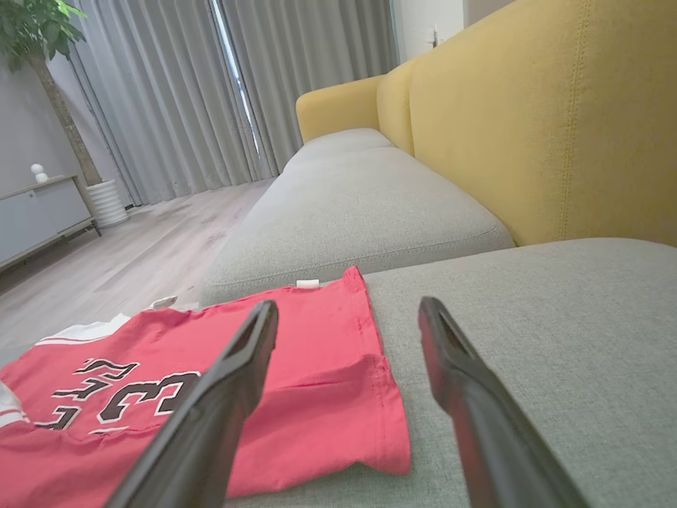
> Using depth, how far is the white pot at (102, 201) from pixel (95, 139) in m?
0.88 m
> How far apart are pixel (189, 443) and the leafy plant at (10, 27) in real space, point to point in m?
3.57 m
> Need the camera-distance difference: pixel (95, 139) minus the leafy plant at (10, 27). Give it in m.
1.01 m
> depth of the white pot at (102, 201)
Give it in m.
2.94 m
> Is it pixel (189, 443) or pixel (521, 204) that's farther from the camera?
pixel (521, 204)
> Straight-line distance, pixel (425, 20) to pixel (387, 298) in m?
2.32 m
> farther from camera: pixel (387, 298) than pixel (223, 26)? Answer yes or no.
no
> Measure pixel (223, 26) to pixel (263, 84), straight line. Give it in m.
0.55 m
